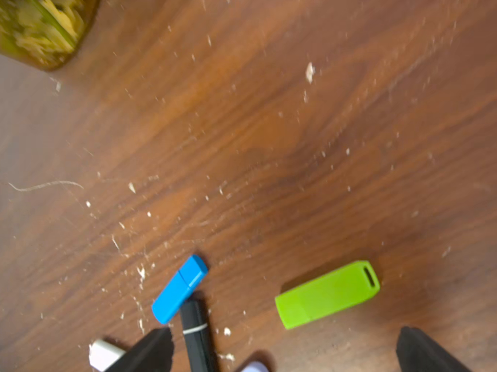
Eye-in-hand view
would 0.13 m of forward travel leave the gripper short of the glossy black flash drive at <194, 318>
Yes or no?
No
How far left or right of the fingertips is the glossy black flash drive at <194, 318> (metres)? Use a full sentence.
To line the gripper up with the glossy black flash drive at <194, 318>, it needs to move 0.059 m left.
